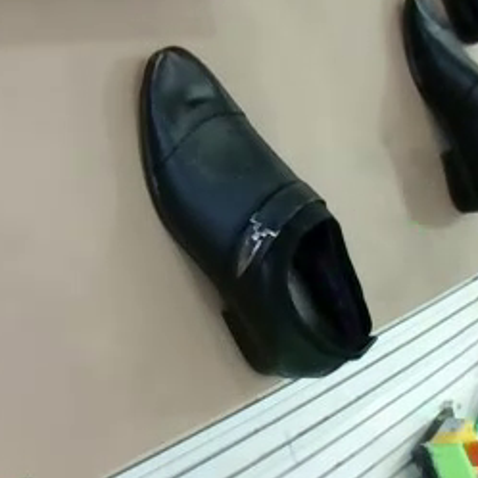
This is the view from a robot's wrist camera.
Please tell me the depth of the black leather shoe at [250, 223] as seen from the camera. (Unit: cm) 48.5 cm
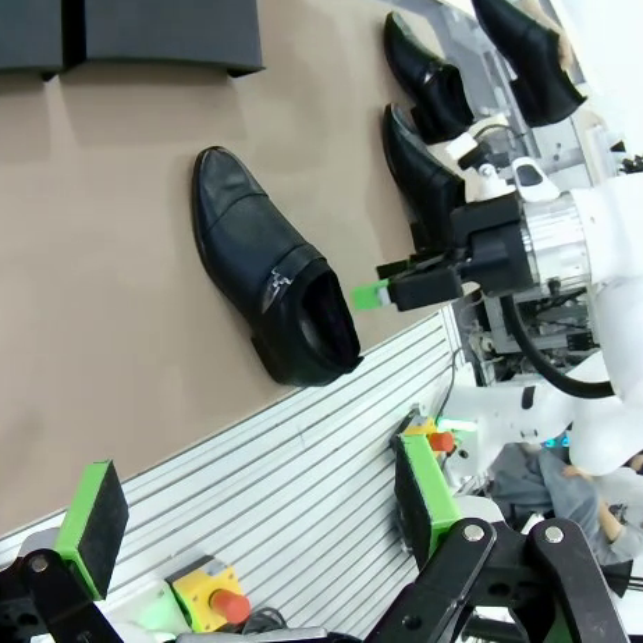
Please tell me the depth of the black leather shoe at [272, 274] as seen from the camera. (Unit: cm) 48.6 cm
